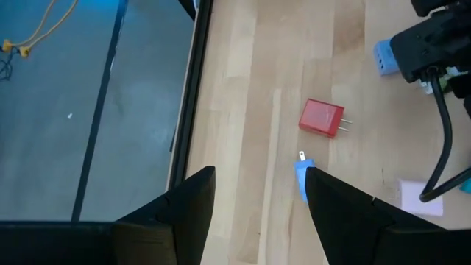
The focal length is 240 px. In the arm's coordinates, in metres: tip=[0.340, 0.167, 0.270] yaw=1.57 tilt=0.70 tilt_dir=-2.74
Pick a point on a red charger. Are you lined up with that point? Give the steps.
Red charger: at (322, 117)
Where the gripper would land if lowered straight down: (303, 195)
Gap right in the image ≈ 0.040 m
Gap up in the image ≈ 0.112 m
Image right, in the arm's axes = (cos(yaw), sin(yaw)) = (cos(1.57), sin(1.57)) = (0.001, 1.000)
Image up, in the arm's axes = (-sin(yaw), cos(yaw)) = (-1.000, 0.001)
Move = gap right · image right + gap up · image up = 0.040 · (0.001, 1.000) + 0.112 · (-1.000, 0.001) = (-0.112, 0.040) m
Target = tip + move = (0.340, 0.167) + (-0.112, 0.040) = (0.228, 0.207) m
Length of the move = √((-0.112)² + 0.040²) = 0.119 m
Lined up (within 0.02 m)? 0.119 ≥ 0.02, so no
